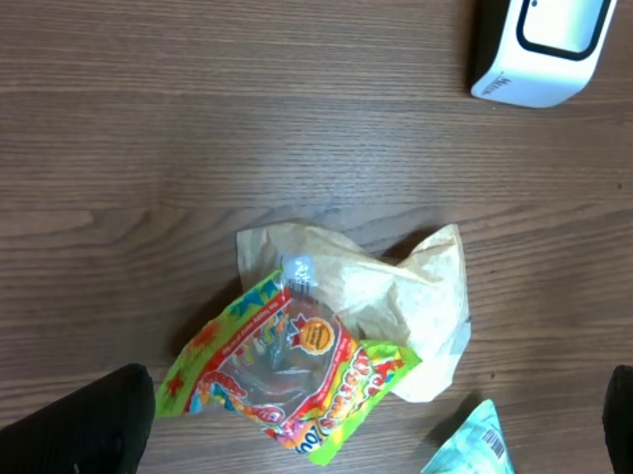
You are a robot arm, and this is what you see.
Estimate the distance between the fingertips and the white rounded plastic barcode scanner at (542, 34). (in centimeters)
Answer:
32.9cm
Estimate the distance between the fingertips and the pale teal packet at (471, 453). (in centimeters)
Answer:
32.5cm
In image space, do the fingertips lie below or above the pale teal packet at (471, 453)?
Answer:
above
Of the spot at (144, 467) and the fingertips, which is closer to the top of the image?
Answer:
the fingertips
